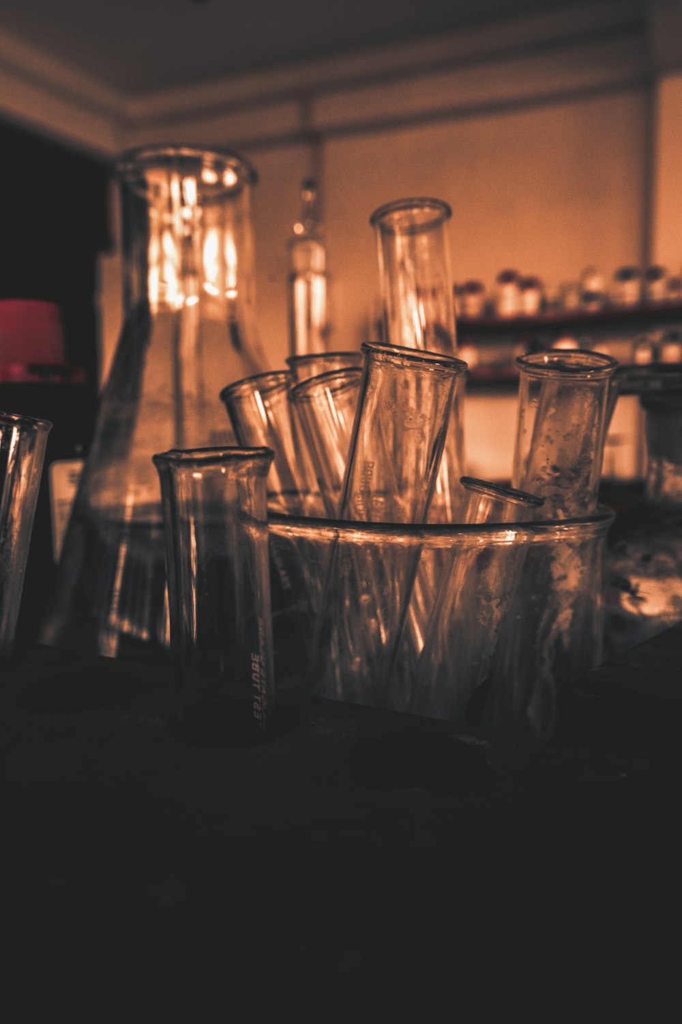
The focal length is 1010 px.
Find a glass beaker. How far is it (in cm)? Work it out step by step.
Pixel: (155, 388)
Edges: (98, 650), (209, 155)
Apparent size = √((209 − 98)² + (650 − 155)²) = 507 px
Physical size ≈ 21.0 cm
Distance = focal length × physical size / apparent size = 1010 × 21.0 / 507 = 41.8 cm
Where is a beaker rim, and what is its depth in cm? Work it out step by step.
Pixel: (449, 530)
Edges: (271, 523), (614, 517)
Apparent size = √((614 − 271)² + (523 − 517)²) = 343 px
Physical size ≈ 9.7 cm
Distance = focal length × physical size / apparent size = 1010 × 9.7 / 343 = 28.6 cm
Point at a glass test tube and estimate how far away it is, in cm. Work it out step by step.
Pixel: (382, 497)
Edges: (346, 693), (413, 349)
Apparent size = √((413 − 346)² + (693 − 349)²) = 350 px
Physical size ≈ 10.6 cm
Distance = focal length × physical size / apparent size = 1010 × 10.6 / 350 = 30.6 cm
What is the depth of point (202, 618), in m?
0.28
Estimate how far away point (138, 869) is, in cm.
21.9
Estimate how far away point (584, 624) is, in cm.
31.9
